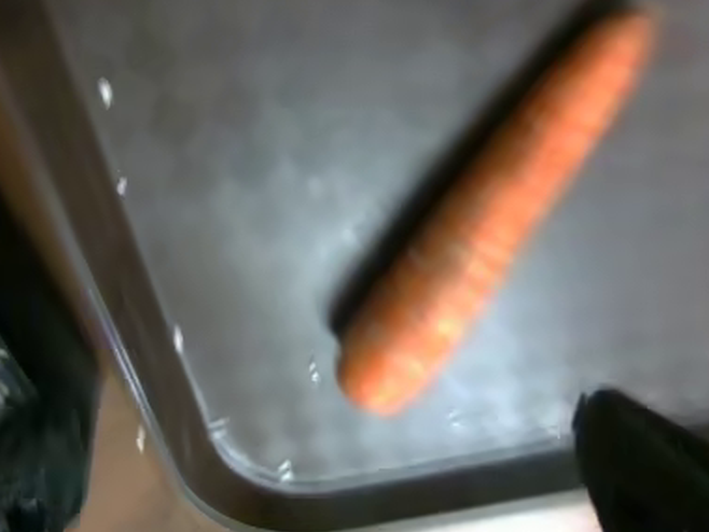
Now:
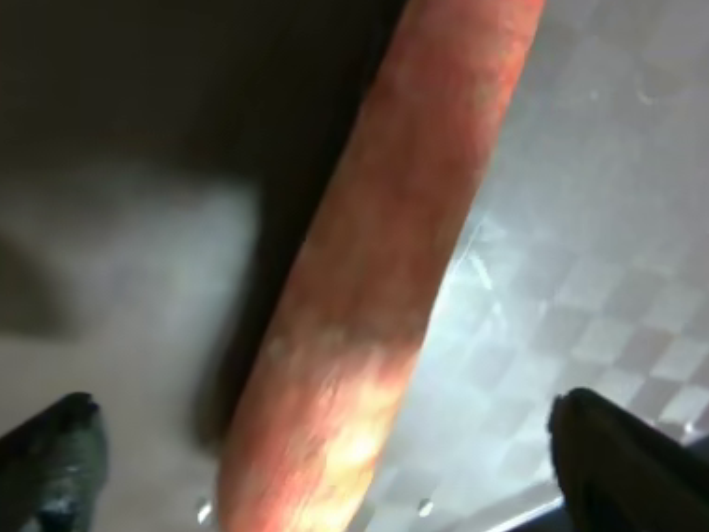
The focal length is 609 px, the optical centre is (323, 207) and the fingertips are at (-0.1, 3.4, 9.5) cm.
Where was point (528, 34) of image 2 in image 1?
[584, 157]
